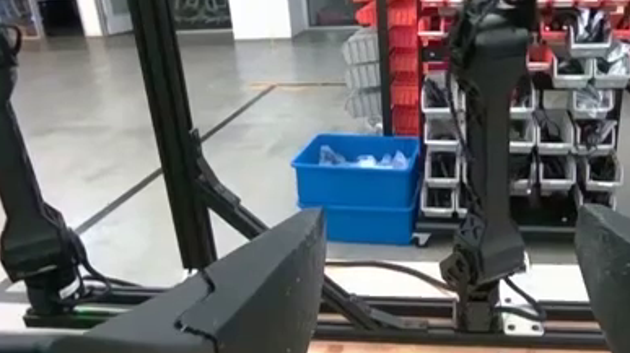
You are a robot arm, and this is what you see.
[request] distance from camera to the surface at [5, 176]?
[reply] 0.72 m
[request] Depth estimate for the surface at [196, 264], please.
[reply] 0.72 m
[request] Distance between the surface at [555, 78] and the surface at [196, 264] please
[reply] 1.75 m
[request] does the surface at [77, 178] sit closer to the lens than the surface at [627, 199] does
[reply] no
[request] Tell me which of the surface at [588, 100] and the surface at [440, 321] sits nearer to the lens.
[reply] the surface at [440, 321]
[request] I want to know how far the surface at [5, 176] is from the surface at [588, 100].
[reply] 1.96 m
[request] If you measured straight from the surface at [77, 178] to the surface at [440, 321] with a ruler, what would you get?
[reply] 3.19 m
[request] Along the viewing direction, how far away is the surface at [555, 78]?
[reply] 1.97 m
